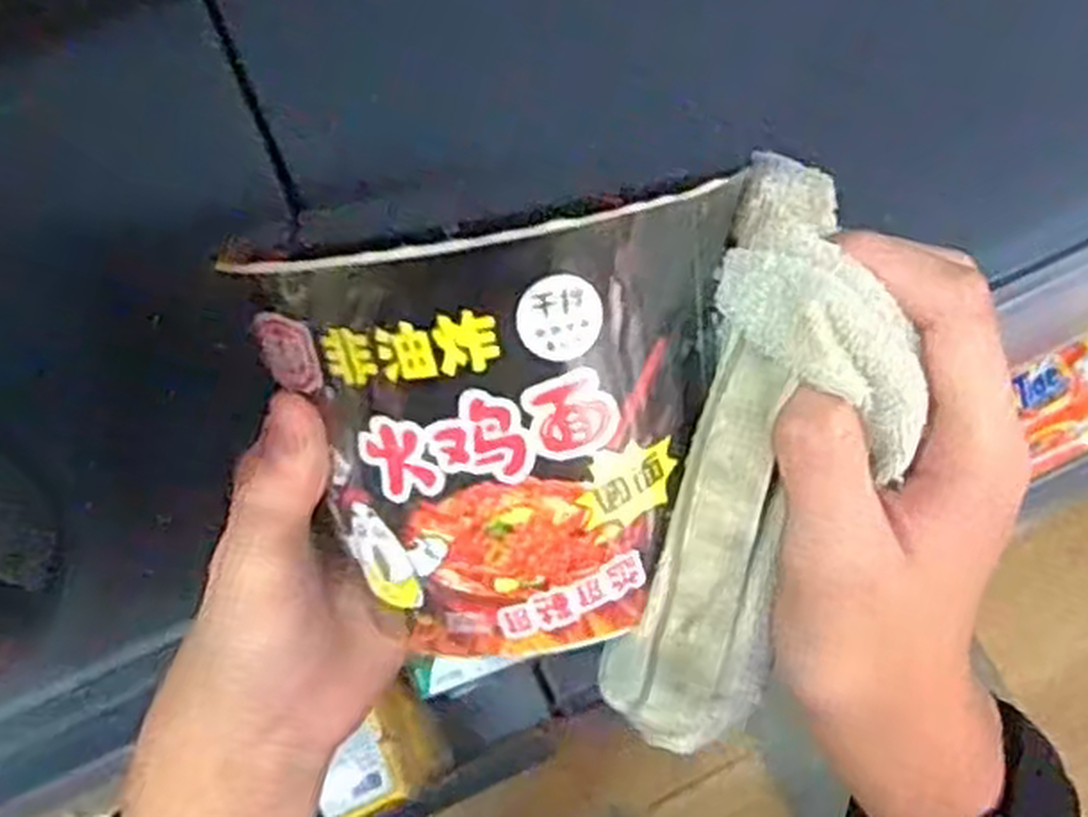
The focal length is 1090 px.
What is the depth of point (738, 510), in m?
0.247
